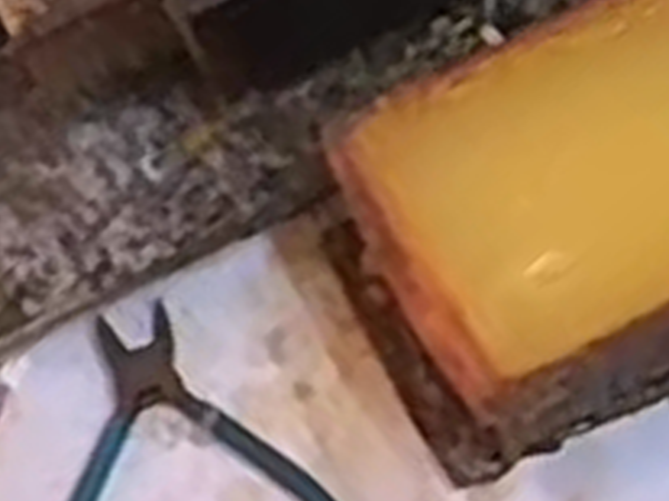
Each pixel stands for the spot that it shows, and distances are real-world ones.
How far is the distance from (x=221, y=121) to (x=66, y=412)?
0.13m

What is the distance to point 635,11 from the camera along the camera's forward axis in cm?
67.7

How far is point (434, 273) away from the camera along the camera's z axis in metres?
0.65

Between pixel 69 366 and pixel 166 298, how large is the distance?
4.4 cm

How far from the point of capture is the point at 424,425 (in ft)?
2.23

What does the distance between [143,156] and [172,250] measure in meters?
0.05

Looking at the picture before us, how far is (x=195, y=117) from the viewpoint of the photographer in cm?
75.8

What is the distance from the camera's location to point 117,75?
75.8cm

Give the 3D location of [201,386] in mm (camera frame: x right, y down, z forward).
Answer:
(-50, 52, 708)

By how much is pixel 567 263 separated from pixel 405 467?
97mm

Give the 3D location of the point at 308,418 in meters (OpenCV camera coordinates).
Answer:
(-0.010, 0.063, 0.695)

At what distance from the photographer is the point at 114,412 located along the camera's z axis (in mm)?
709

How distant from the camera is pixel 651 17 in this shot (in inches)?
26.54

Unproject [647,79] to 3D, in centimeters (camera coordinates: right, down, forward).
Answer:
(11.5, -6.3, 67.0)

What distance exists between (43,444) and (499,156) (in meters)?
0.20

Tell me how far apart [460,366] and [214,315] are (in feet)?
0.43

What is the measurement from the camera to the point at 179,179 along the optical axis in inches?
29.38

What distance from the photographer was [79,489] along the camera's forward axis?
2.301 feet
